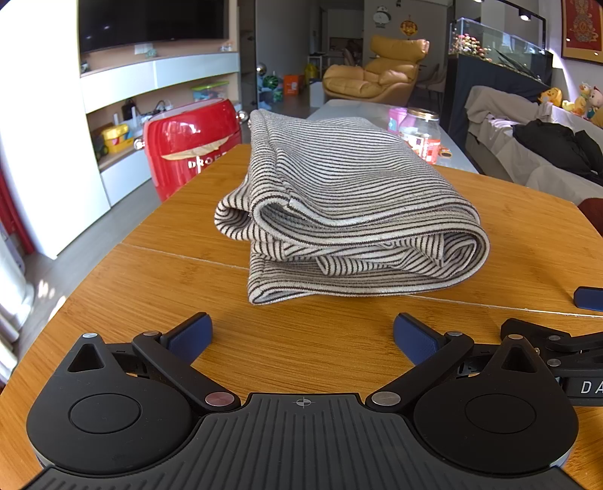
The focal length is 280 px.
how much further back is pixel (x=482, y=150) compared to pixel (x=255, y=255)
Measure in cm. Answer in a sentence.
Answer: I'd say 144.5 cm.
From where the camera stands, is pixel (x=392, y=372) or pixel (x=469, y=127) closer? Answer in a sentence.
Answer: It looks like pixel (x=392, y=372) is nearer.
I'd like to know the distance between pixel (x=76, y=168) and pixel (x=469, y=127). Measure in cm. Tell me briefly.
Answer: Roughly 261.0 cm.
